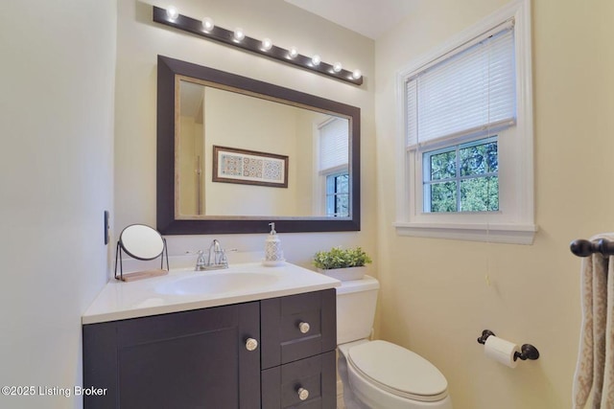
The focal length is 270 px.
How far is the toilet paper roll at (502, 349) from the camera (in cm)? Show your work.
Edge pixels: (484, 347), (516, 361)
Actual size: about 15.9 cm
Apparent size = sqrt((516 - 484)^2 + (361 - 347)^2) = 35 px
Depth = focal length * actual size / apparent size = 270 * 15.9 / 35 = 122.7 cm
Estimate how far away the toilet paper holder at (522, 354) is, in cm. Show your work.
Edge pixels: (478, 337), (538, 358)
Actual size: about 27.9 cm
Apparent size = sqrt((538 - 478)^2 + (358 - 337)^2) = 64 px
Depth = focal length * actual size / apparent size = 270 * 27.9 / 64 = 117.7 cm
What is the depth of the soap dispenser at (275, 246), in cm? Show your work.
Edge pixels: (274, 222), (269, 266)
Actual size: about 23.6 cm
Apparent size = sqrt((274 - 269)^2 + (266 - 222)^2) = 44 px
Depth = focal length * actual size / apparent size = 270 * 23.6 / 44 = 144.8 cm
